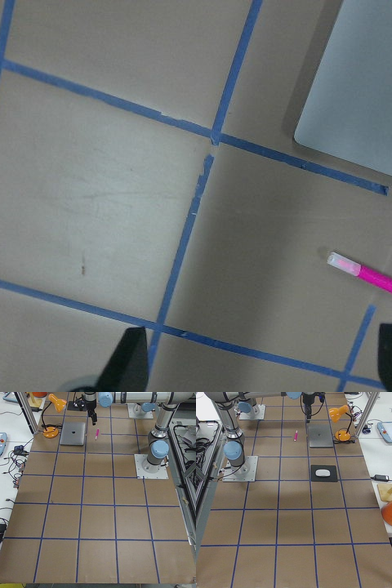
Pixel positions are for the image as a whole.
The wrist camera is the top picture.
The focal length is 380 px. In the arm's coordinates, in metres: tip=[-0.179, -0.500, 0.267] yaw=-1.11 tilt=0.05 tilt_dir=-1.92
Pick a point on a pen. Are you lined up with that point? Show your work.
Pen: at (378, 278)
Spot straight below the gripper: (235, 211)
Gap right in the image ~ 0.167 m
Gap up in the image ~ -0.083 m
Image right, in the arm's axes = (cos(yaw), sin(yaw)) = (cos(-1.11), sin(-1.11)) = (0.445, -0.896)
Image up, in the arm's axes = (-sin(yaw), cos(yaw)) = (0.896, 0.445)
Move = gap right * image right + gap up * image up = 0.167 * (0.445, -0.896) + (-0.083) * (0.896, 0.445) = (0.000, -0.187) m
Target = tip + move = (-0.179, -0.500) + (0.000, -0.187) = (-0.179, -0.687) m
Length of the move = sqrt(0.000**2 + (-0.187)**2) = 0.187 m
Lined up (within 0.02 m)? 0.187 >= 0.02, so no
